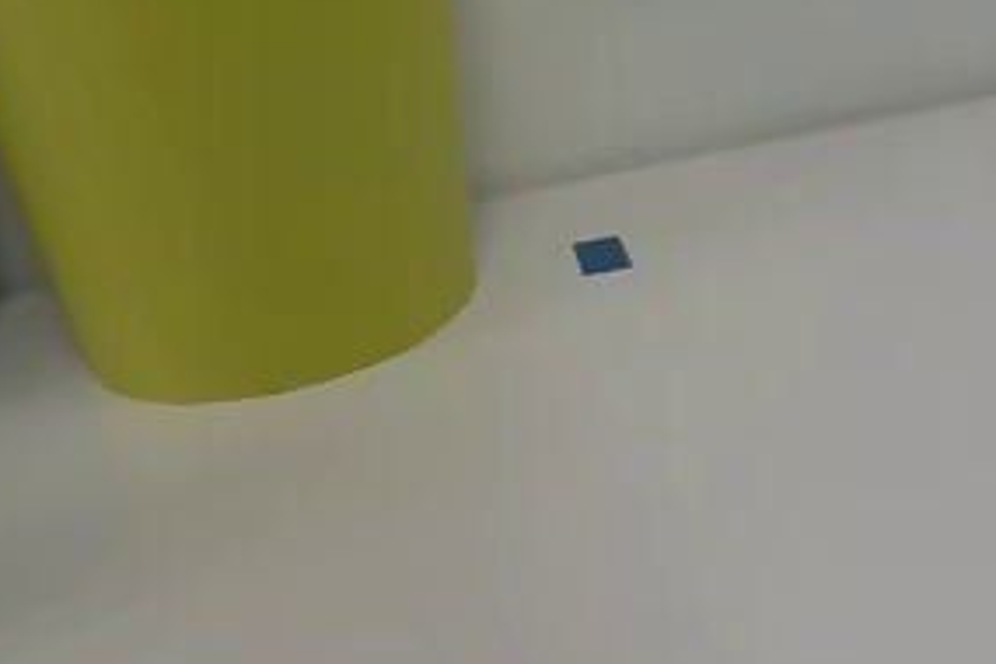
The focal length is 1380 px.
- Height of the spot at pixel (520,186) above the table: 0.0 inches
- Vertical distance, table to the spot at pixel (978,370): 0.0 inches
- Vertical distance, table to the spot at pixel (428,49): 3.9 inches
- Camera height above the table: 7.6 inches
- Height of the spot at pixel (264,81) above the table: 4.2 inches
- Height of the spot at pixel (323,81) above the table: 4.0 inches
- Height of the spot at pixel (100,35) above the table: 5.2 inches
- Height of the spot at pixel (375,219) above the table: 2.0 inches
